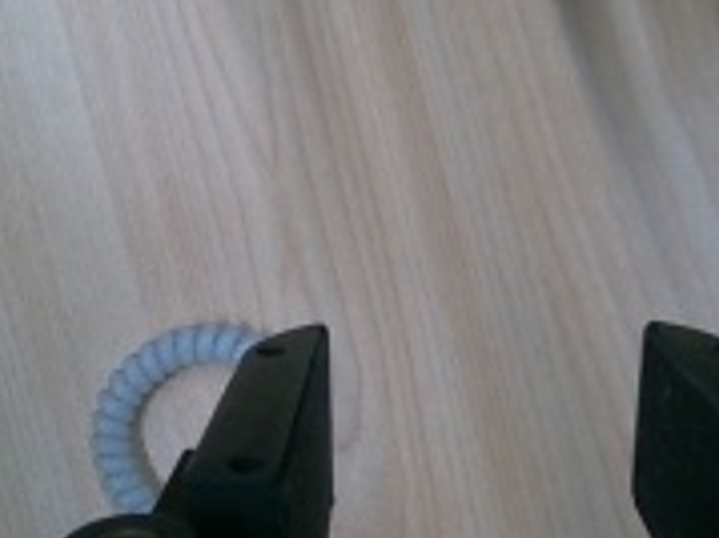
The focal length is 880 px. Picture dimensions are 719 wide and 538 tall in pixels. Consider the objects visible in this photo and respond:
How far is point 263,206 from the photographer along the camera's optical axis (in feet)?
0.677

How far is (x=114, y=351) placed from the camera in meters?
0.208

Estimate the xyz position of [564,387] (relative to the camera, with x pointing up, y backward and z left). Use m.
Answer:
(-0.027, -0.196, -0.047)

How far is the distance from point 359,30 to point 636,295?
0.088 meters

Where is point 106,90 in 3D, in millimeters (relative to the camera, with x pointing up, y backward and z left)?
(42, -212, 59)

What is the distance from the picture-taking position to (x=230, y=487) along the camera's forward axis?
72mm

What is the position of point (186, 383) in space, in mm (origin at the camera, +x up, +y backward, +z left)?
(-27, -205, 40)

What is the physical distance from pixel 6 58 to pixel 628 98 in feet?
0.478

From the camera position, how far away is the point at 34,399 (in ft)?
0.688

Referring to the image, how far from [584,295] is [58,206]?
0.408 feet

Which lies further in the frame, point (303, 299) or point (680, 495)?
point (303, 299)

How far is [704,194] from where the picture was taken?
19.6 cm

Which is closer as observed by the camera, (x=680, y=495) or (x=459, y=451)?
(x=680, y=495)

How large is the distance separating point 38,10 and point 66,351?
0.265 feet

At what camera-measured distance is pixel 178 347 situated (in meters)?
0.202

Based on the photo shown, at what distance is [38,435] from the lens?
20.9cm

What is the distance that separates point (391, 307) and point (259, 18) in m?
0.074

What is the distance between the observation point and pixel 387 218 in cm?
20.3

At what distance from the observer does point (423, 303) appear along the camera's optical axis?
201 mm

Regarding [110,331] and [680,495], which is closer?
[680,495]
